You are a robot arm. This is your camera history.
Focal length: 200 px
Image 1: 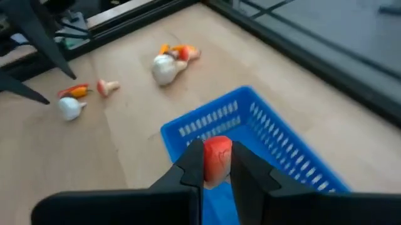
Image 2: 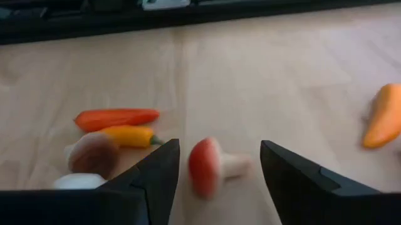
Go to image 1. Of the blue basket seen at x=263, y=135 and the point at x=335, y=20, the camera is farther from the point at x=335, y=20.
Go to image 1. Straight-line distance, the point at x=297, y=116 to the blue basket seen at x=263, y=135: 64 mm.
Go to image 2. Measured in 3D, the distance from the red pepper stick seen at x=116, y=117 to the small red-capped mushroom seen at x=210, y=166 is 71 mm.
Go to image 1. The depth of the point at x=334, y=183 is 157 mm.
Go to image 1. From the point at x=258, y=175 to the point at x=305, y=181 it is 150 mm.
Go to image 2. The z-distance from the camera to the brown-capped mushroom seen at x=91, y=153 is 104 mm.
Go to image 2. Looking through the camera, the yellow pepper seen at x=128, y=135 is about 123 mm away.
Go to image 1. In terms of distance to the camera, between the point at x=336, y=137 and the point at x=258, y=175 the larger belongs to the point at x=336, y=137.
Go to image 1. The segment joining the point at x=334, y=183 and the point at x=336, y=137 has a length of 99 mm.
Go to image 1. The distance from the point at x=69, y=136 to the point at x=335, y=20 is 2113 mm.
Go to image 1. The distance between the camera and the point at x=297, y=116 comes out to 262 mm.
